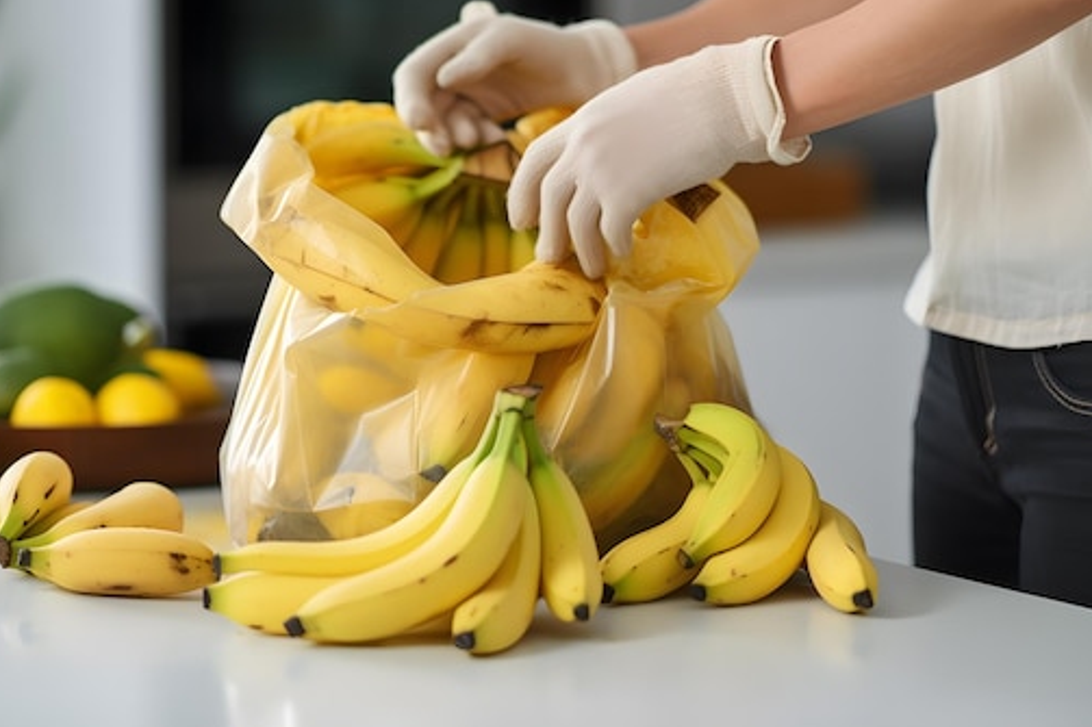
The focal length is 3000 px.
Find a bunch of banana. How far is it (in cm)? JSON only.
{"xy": [435, 556], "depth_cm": 159.0}
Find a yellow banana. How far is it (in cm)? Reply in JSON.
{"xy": [378, 539], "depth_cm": 164.4}
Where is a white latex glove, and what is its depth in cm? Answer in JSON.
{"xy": [648, 148], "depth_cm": 175.9}
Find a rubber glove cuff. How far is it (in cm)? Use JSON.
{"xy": [760, 103], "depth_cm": 176.0}
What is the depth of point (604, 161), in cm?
173.9
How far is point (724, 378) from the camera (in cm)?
178.5
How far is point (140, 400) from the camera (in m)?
2.096
